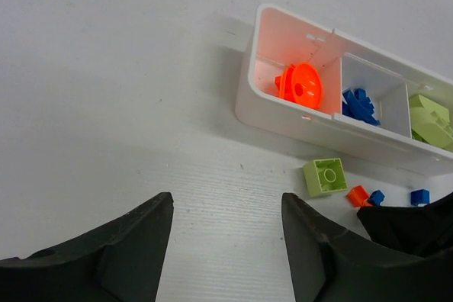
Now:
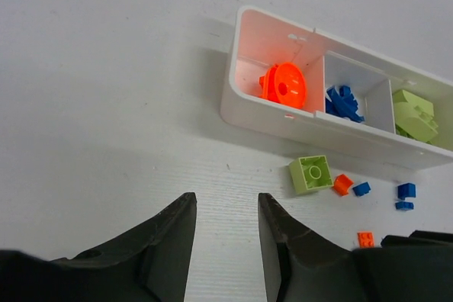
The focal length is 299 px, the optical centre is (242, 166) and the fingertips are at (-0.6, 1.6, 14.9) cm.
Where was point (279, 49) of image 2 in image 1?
[296, 49]
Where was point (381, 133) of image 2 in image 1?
[398, 138]
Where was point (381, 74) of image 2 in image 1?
[398, 78]
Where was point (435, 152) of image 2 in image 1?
[450, 158]
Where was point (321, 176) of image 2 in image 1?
[335, 179]
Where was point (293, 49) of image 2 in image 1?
[310, 49]
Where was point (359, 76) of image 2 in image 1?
[375, 79]
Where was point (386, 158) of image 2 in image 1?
[400, 163]
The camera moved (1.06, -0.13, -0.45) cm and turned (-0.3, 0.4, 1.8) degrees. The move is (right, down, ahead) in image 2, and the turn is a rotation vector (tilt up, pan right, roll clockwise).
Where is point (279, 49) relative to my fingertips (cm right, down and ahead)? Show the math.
Match in image 1: (296, 49)
Lens distortion: small
With the camera's turn undone = (296, 49) rotated by (0.3, -0.4, -1.8) degrees = (290, 46)
Disparity in x = 290 - 279 = 11 px
Pixels from centre = 290 - 242 = 48 px
Depth = (focal length · move right - pixels from centre · move ahead) / disparity = (299 · 1.06 - 48 · (-0.45)) / 11 = (316.94 - (-21.6)) / 11 = 338.54 / 11 = 30.8 cm
Right of the camera = (x - centre x) · depth / focal length = (279 - 242) · 30.8 / 299 = 3.8 cm
Down from the camera = (y - centre y) · depth / focal length = (49 - 166) · 30.8 / 299 = -12.1 cm
From the fingertips = (right, down, depth) - fingertips = (3.8, -12.1, 30.8) - (-0.6, 1.6, 14.9) = (4.4, -13.7, 15.9) cm
Is that point where the fingertips would close? no
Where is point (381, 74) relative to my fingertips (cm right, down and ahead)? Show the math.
Match in image 1: (398, 78)
Lens distortion: small
With the camera's turn undone = (398, 78) rotated by (0.3, -0.4, -1.8) degrees = (393, 72)
Disparity in x = 393 - 381 = 12 px
Pixels from centre = 393 - 242 = 151 px
Depth = (focal length · move right - pixels from centre · move ahead) / disparity = (299 · 1.06 - 151 · (-0.45)) / 12 = (316.94 - (-67.95)) / 12 = 384.89 / 12 = 32.1 cm
Right of the camera ≈ 15.1 cm
Down from the camera ≈ -10.0 cm
From the fingertips = (right, down, depth) - fingertips = (15.1, -10.0, 32.1) - (-0.6, 1.6, 14.9) = (15.7, -11.6, 17.2) cm
Is that point where the fingertips would close? no
